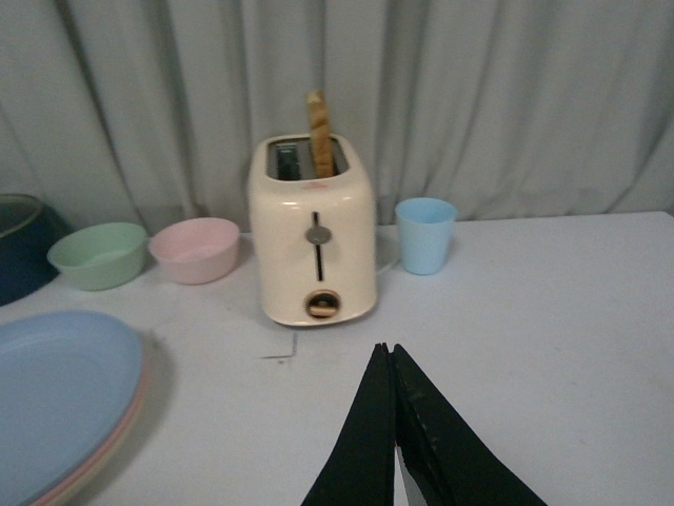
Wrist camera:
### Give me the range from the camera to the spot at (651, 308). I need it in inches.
Roughly 19.3in from the viewpoint.

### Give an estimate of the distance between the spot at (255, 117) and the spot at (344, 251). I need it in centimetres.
It's about 23.4cm.

